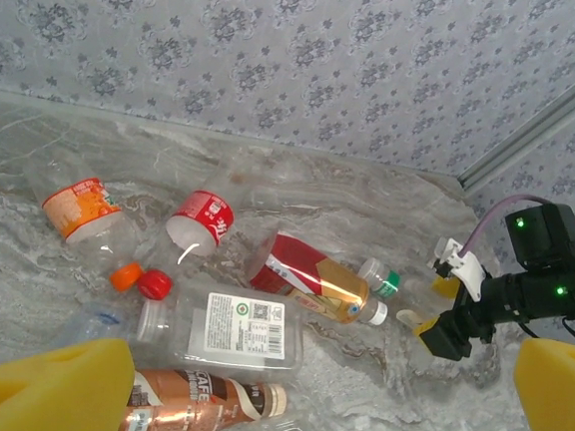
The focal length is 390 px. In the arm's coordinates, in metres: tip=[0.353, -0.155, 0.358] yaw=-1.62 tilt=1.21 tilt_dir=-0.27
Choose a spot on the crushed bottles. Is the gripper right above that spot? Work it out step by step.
Crushed bottles: at (233, 328)
Going straight down, the gripper lands: below the image
Gap right in the image ≈ 0.062 m
Gap up in the image ≈ 0.130 m
Image right, in the arm's axes = (cos(yaw), sin(yaw)) = (cos(-1.62), sin(-1.62)) = (-0.049, -0.999)
Image up, in the arm's axes = (-sin(yaw), cos(yaw)) = (0.999, -0.049)
Move = gap right × image right + gap up × image up = 0.062 × (-0.049, -0.999) + 0.130 × (0.999, -0.049) = (0.127, -0.068) m
New position = tip + move = (0.353, -0.155) + (0.127, -0.068) = (0.480, -0.223) m
Length of the move = √(0.127² + (-0.068)²) = 0.144 m
Lined up (within 0.02 m)? 0.144 ≥ 0.02, so no
